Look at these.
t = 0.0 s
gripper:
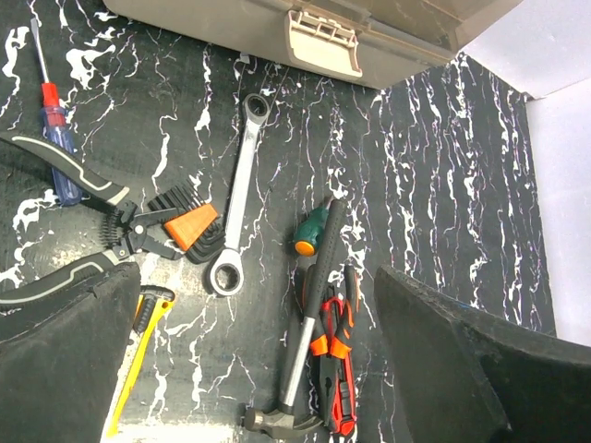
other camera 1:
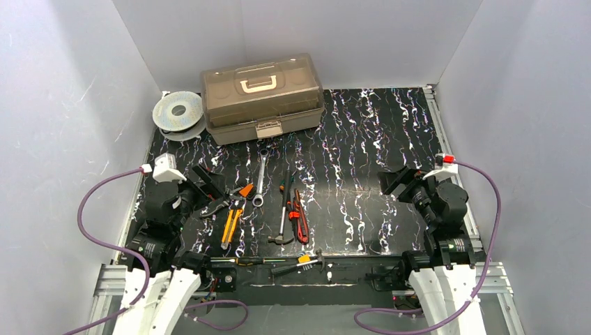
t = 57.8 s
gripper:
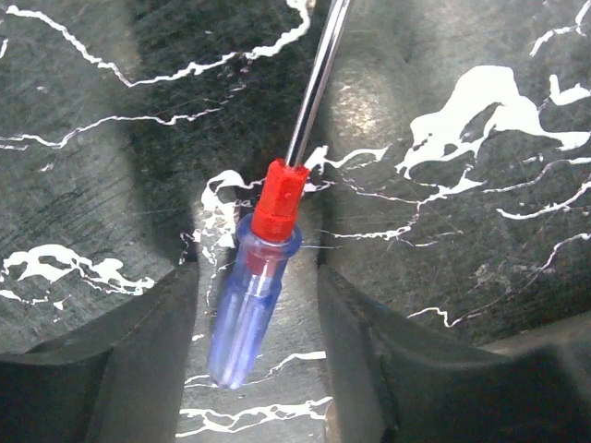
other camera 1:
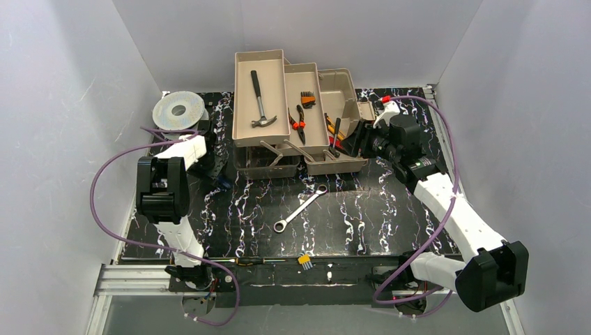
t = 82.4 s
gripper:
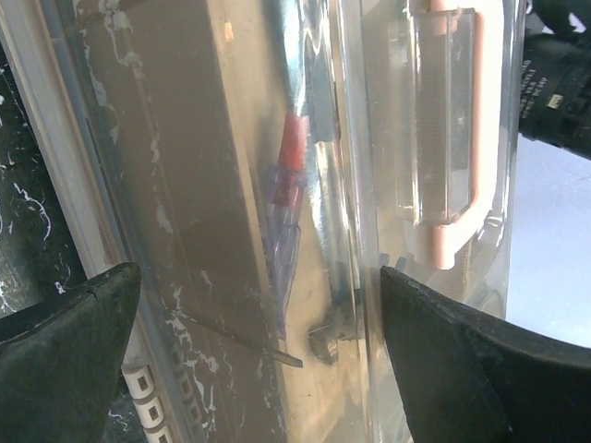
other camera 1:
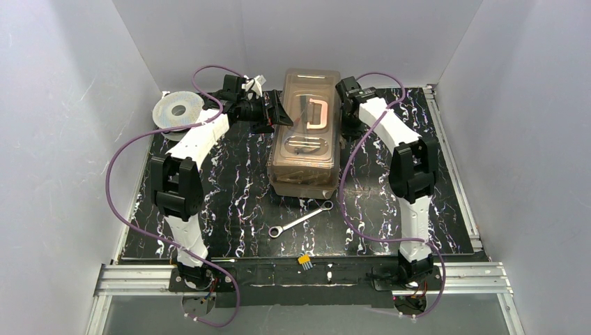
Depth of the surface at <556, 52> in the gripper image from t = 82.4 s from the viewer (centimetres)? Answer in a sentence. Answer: It's about 23.2 centimetres away.
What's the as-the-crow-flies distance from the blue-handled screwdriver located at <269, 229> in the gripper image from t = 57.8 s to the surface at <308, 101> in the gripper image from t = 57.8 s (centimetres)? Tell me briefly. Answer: Around 4.0 centimetres.
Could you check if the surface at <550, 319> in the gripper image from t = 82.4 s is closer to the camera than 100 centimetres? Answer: Yes.
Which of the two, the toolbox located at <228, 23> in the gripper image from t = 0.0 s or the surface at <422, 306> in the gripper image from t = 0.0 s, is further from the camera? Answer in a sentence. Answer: The toolbox located at <228, 23> in the gripper image from t = 0.0 s is the farther one.
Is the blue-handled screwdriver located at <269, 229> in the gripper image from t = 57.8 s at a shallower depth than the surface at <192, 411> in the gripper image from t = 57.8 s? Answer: Yes.
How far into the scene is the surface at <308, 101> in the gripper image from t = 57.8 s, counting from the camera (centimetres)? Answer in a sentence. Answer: I'd estimate 11.4 centimetres.
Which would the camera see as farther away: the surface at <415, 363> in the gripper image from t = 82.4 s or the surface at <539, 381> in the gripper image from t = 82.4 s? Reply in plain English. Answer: Probably the surface at <415, 363> in the gripper image from t = 82.4 s.
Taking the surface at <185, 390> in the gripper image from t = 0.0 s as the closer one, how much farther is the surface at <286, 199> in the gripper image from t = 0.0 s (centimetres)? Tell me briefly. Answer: Roughly 11.7 centimetres farther from the camera.
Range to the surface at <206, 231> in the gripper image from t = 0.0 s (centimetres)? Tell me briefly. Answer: Estimated at 38.3 centimetres.
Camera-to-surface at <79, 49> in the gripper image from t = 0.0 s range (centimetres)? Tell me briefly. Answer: 35.4 centimetres.
